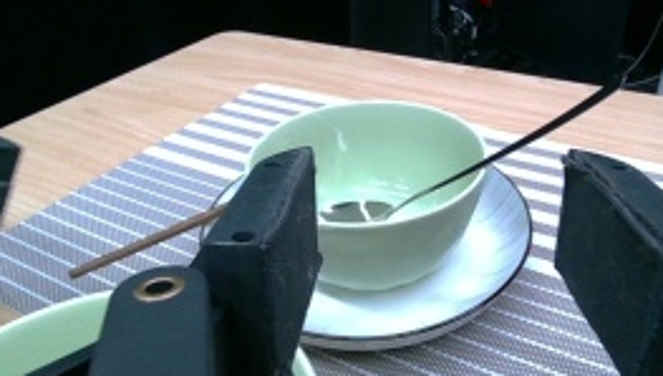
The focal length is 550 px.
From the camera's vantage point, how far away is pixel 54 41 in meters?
1.208

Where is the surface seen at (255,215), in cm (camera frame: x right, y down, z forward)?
(-1.1, 0.4, 8.1)

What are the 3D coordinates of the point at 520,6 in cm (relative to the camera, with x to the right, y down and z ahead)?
(66.7, -64.0, 184.9)

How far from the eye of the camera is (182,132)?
475 mm

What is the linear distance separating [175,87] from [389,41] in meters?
1.170

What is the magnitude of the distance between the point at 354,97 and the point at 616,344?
17.37 inches

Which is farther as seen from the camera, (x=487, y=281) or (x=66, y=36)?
(x=66, y=36)

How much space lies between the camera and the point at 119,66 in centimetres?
133.9

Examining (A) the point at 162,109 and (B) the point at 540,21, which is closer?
(A) the point at 162,109

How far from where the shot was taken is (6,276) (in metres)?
0.340

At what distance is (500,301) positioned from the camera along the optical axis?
0.279 m

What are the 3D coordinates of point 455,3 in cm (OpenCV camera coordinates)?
(42.2, -62.6, 180.8)

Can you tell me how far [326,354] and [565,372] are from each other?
0.111 metres

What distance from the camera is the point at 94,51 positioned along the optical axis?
1283mm

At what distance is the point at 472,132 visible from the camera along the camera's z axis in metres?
0.281

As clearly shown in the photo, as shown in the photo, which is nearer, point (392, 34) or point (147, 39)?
point (147, 39)

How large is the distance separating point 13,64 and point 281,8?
0.668 m

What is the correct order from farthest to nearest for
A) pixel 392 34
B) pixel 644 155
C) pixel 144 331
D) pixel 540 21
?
pixel 540 21, pixel 392 34, pixel 644 155, pixel 144 331

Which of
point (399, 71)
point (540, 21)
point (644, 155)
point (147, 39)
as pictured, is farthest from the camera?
point (540, 21)

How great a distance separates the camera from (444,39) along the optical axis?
1.732m

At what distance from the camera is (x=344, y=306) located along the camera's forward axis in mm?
281

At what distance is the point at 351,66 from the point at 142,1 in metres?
0.942
